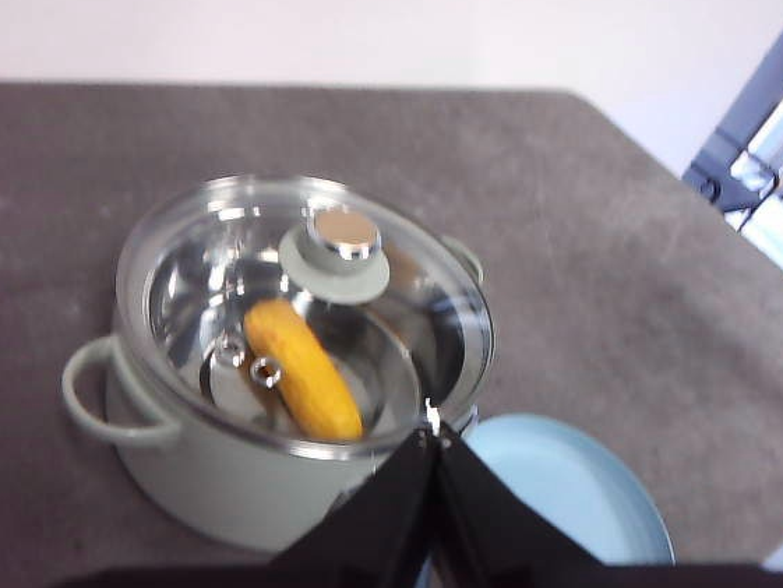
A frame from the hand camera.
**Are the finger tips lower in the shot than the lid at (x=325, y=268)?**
yep

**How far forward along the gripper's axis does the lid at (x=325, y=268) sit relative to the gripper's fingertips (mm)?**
246mm

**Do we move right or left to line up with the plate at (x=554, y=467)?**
right

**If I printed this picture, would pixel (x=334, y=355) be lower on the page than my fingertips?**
nope

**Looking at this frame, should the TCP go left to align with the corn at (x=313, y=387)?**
yep

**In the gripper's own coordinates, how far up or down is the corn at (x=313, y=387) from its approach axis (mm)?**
down by 123mm

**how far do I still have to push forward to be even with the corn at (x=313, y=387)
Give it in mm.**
268mm

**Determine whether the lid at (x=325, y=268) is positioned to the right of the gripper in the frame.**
nope

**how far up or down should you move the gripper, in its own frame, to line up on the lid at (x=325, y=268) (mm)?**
down by 34mm

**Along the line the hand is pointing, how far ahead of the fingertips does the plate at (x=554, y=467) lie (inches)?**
13.8in

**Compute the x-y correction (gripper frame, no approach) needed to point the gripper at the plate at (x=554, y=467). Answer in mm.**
right by 104mm / down by 242mm

